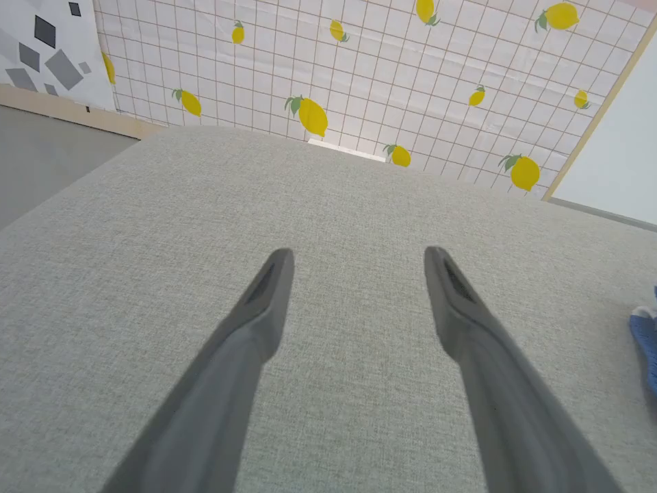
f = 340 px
1. Looking at this photo, what's the depth of the point at (350,354)? Round it. Answer in a sentence.
The distance from the camera to the point at (350,354) comes out to 8 in.
2. camera to the point at (308,197) distance pls
Round it. Answer in a sentence.
From the lens, the point at (308,197) is about 12 in away.
3. What's the length of the vector from the point at (308,197) to the point at (28,68)? Round it. Answer in a sentence.
The 3D distance between the point at (308,197) and the point at (28,68) comes to 45 in.
4. i need the depth for the point at (183,148)
Round it. Answer in a sentence.
From the viewpoint of this photo, the point at (183,148) is 14 in away.
